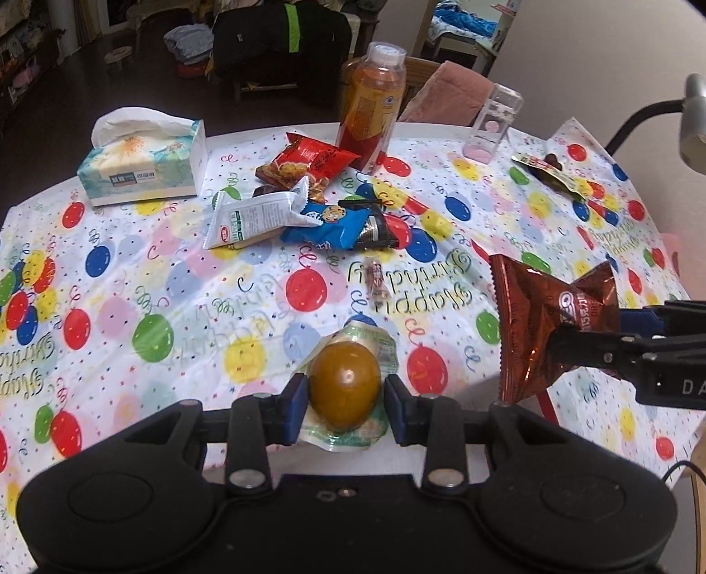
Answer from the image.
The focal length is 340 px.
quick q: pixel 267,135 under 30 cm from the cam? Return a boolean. false
